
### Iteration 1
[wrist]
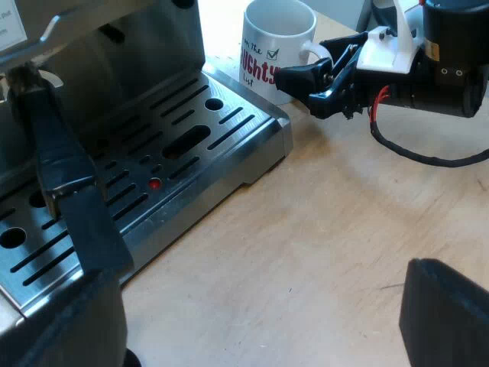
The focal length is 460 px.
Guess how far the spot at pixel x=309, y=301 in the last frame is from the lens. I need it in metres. Roughly 0.40 m.
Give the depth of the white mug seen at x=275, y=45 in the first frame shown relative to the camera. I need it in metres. Its depth is about 0.49 m.

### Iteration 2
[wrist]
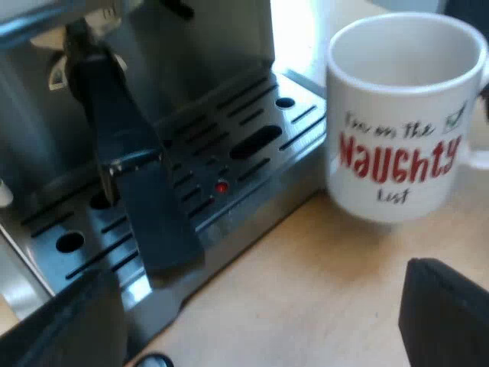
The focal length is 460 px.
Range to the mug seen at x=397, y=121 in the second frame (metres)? Estimated at 0.24 m.
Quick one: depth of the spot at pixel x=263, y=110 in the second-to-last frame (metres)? It's roughly 0.47 m from the lens.
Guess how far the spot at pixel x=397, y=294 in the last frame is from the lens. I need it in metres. 0.36 m from the camera.
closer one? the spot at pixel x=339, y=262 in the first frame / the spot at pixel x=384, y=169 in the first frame The spot at pixel x=339, y=262 in the first frame is nearer.
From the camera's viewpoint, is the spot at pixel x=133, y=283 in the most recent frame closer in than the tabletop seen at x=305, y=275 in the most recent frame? yes
